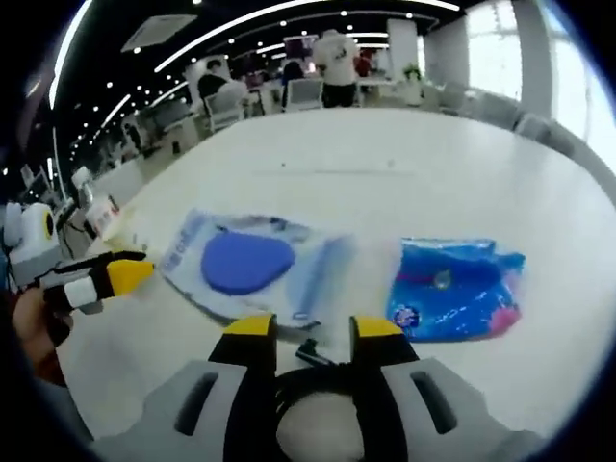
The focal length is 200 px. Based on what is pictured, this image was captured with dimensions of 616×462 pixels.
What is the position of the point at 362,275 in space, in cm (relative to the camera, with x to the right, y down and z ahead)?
(4.4, 4.3, 17.4)

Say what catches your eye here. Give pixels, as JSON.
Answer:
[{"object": "black cable coil", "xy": [319, 386]}]

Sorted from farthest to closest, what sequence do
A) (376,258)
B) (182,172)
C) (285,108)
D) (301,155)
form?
1. (285,108)
2. (182,172)
3. (301,155)
4. (376,258)

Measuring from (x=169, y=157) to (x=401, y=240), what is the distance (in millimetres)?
5031

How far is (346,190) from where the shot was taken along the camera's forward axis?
0.911 ft

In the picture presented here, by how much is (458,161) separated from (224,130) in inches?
35.78

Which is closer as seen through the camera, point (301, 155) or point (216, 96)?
point (301, 155)

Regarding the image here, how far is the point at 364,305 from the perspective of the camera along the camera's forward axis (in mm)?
152

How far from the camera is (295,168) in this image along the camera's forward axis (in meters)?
0.350

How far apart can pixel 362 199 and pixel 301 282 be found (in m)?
0.142

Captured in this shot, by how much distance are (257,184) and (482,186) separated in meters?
0.382

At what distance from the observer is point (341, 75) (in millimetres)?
1837

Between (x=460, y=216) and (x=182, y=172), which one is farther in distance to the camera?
(x=182, y=172)

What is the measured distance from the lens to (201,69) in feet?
10.367

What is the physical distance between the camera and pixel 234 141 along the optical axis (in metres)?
0.593

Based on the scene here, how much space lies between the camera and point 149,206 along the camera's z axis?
1.206ft

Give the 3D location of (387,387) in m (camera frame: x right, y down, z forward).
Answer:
(0.024, 0.051, 0.047)

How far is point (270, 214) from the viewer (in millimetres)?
261
